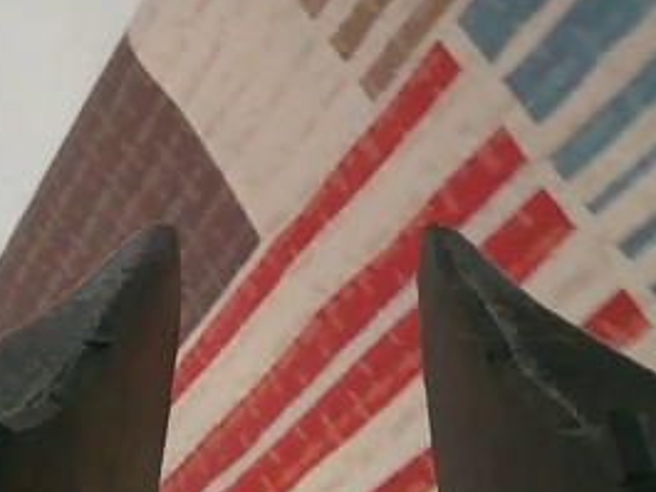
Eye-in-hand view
Prompt: Tell me by how much the spot at pixel (251, 33) is farther from the camera than the spot at pixel (644, 100). Give it in cm. Answer in a sentence.
Response: It's 7.3 centimetres deeper.

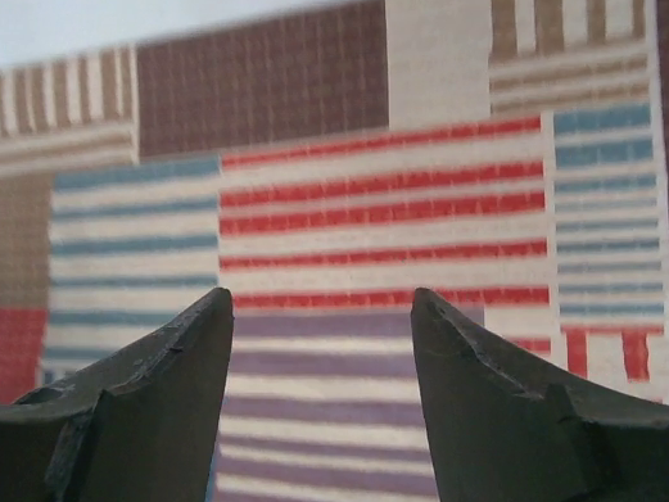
Prompt: Tell me by how much the spot at pixel (87, 351) is farther from the camera than the spot at pixel (175, 403). Give it in cm. Answer in a sentence.
Response: It's 27.0 centimetres deeper.

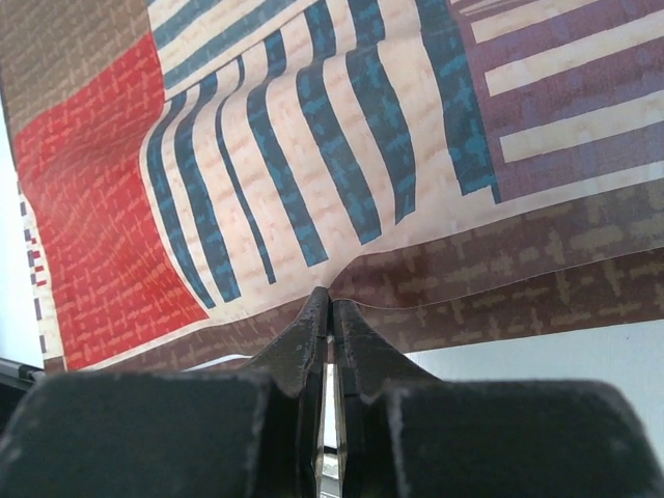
Prompt: Tell me by how much the spot at pixel (62, 60) is farther from the camera than the spot at pixel (261, 342). Give it in cm. Answer in a sentence.
Response: It's 7.9 centimetres deeper.

